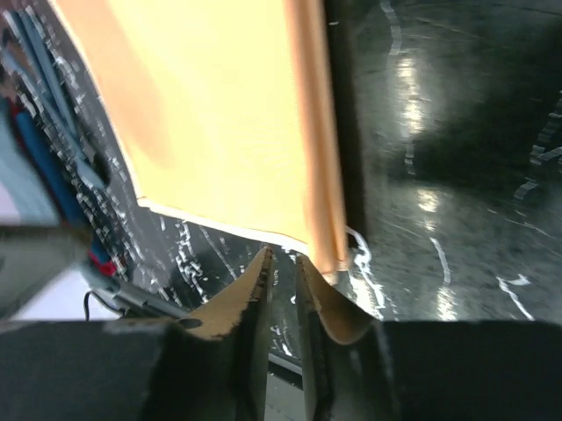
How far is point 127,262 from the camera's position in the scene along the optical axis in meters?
0.509

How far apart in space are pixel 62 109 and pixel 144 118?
16.6 cm

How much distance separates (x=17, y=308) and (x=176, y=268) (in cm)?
21.9

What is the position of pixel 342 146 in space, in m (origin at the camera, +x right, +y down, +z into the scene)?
(0.028, -0.033, 0.168)

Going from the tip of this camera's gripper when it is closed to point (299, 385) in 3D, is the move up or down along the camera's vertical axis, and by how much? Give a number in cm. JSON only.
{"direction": "down", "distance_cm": 14.4}

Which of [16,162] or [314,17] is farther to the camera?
[16,162]

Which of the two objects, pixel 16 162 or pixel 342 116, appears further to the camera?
pixel 16 162

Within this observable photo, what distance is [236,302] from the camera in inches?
3.53

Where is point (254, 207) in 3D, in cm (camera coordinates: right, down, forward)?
(-2.0, -0.5, 23.2)

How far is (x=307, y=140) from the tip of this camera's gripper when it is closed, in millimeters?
56

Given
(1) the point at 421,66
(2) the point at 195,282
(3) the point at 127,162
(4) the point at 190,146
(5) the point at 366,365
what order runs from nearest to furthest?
1. (5) the point at 366,365
2. (1) the point at 421,66
3. (4) the point at 190,146
4. (3) the point at 127,162
5. (2) the point at 195,282

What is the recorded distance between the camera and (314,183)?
6.65 inches

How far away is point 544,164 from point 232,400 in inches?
4.88

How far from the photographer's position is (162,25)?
0.206 metres

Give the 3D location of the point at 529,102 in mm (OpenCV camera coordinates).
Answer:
(80, -37, 112)

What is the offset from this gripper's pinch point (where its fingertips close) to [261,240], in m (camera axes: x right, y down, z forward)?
(-0.015, 0.000, 0.098)

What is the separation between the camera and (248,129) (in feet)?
0.652

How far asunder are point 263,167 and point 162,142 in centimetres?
11.1

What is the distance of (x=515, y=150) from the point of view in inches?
4.75

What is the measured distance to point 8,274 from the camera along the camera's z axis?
169 millimetres

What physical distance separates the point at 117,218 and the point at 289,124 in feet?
1.146

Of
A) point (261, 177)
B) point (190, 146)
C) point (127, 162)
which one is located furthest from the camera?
point (127, 162)

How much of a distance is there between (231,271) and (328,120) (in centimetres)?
18.8

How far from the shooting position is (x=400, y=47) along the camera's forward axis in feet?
0.424

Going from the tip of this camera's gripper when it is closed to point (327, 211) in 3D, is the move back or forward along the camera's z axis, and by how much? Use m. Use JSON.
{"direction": "forward", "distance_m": 0.027}

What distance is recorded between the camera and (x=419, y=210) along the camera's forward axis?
15.7cm

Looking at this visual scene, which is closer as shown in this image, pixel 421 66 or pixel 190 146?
pixel 421 66
